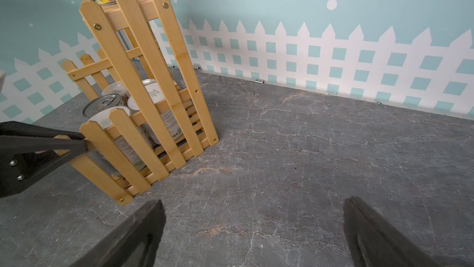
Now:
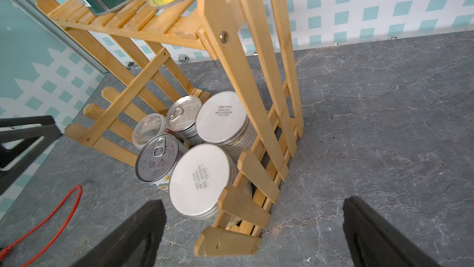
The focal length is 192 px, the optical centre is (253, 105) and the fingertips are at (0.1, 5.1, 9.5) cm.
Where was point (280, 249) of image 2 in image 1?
[210, 249]
